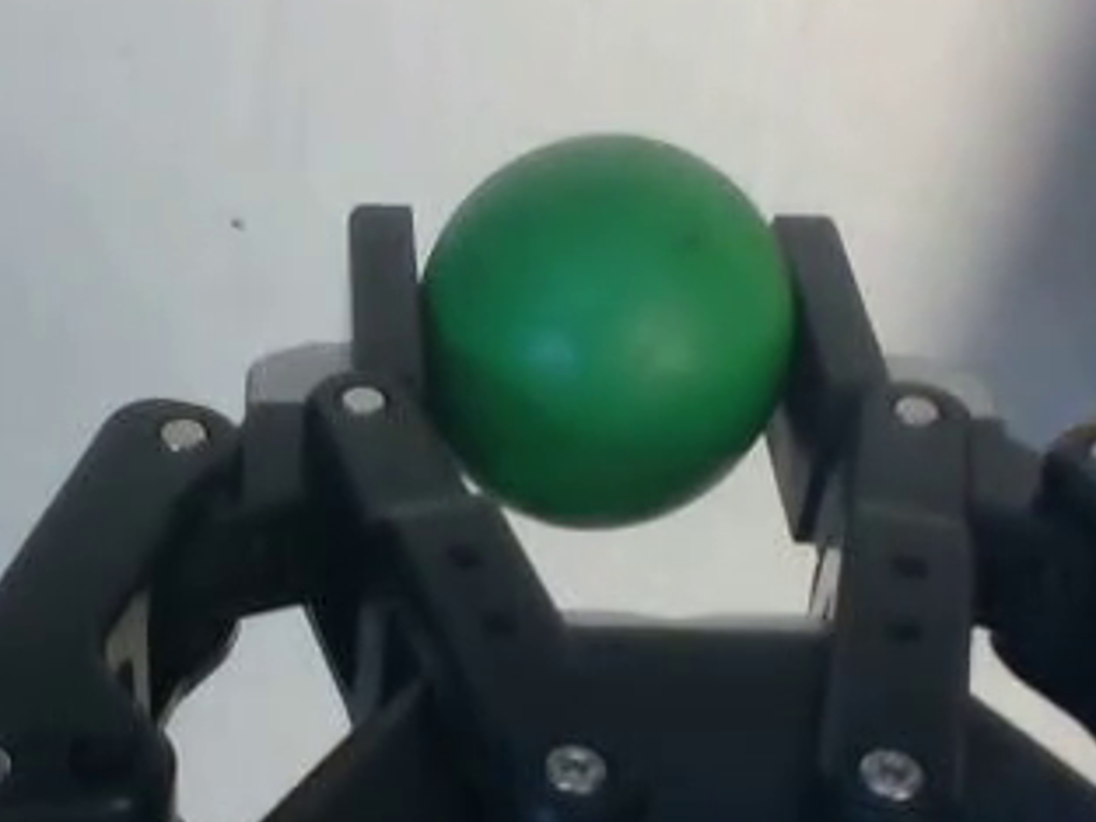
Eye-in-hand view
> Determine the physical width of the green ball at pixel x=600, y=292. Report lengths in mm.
34
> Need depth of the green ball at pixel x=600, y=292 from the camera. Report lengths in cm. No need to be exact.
19
